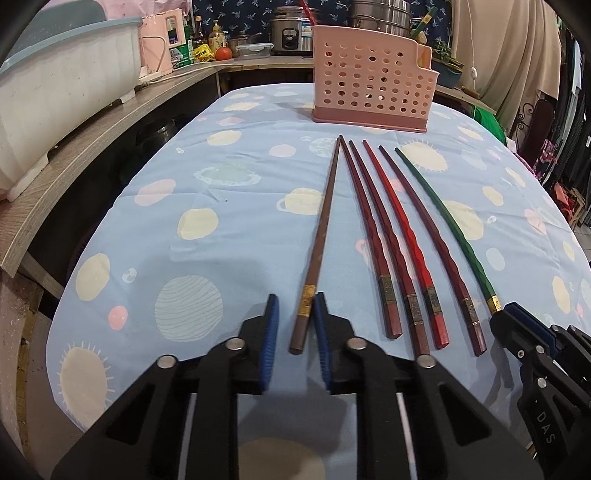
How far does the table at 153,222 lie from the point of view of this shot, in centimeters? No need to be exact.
Maybe 18 cm.
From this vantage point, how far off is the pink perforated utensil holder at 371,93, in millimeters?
Somewhere near 258 mm.
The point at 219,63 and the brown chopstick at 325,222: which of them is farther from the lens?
Probably the point at 219,63.
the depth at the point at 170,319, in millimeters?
122 mm.
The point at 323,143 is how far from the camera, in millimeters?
Around 253 mm.
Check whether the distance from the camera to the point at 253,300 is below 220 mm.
yep
